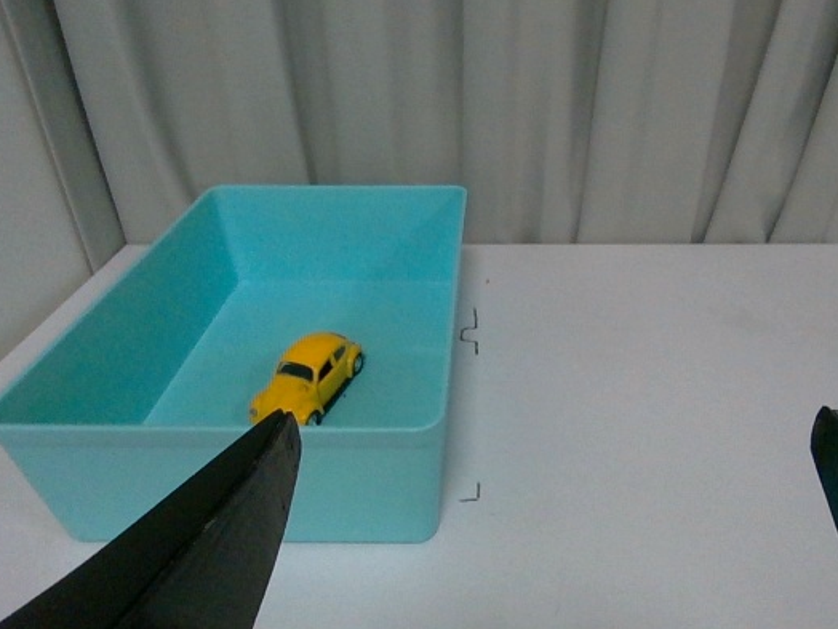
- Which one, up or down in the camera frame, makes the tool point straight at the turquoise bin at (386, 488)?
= down
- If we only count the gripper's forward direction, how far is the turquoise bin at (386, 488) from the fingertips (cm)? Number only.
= 16
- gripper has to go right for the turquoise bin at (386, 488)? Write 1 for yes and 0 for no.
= 0
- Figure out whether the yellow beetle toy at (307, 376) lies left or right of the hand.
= left
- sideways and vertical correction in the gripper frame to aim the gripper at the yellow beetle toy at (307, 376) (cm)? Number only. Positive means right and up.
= -13, -20
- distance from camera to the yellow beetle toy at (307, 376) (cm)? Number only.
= 43
